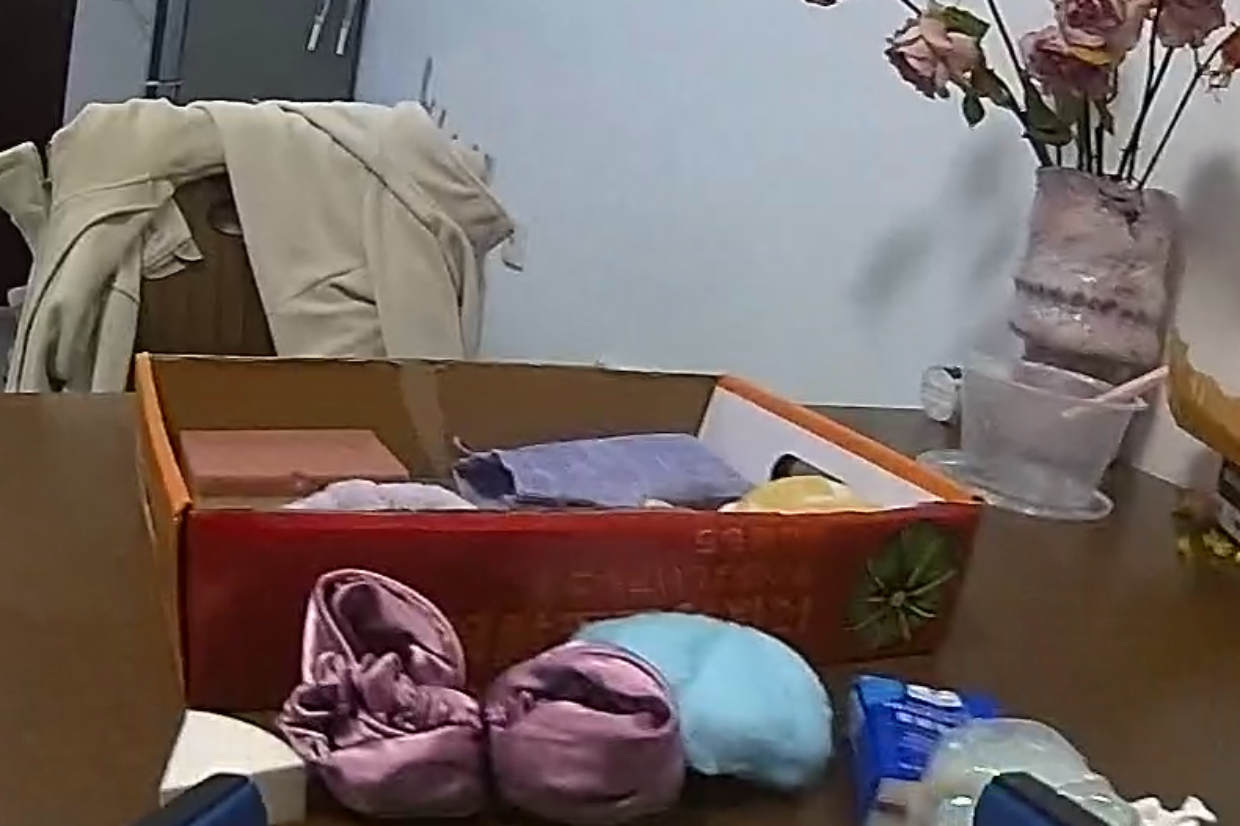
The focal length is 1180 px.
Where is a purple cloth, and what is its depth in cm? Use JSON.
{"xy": [608, 467], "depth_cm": 58.1}
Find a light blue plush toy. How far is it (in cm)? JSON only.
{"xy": [755, 709], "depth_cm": 35.4}
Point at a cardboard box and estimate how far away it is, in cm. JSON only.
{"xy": [851, 588], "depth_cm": 45.9}
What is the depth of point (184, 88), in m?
2.801
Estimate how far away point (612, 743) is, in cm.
30.7
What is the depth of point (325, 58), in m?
2.946
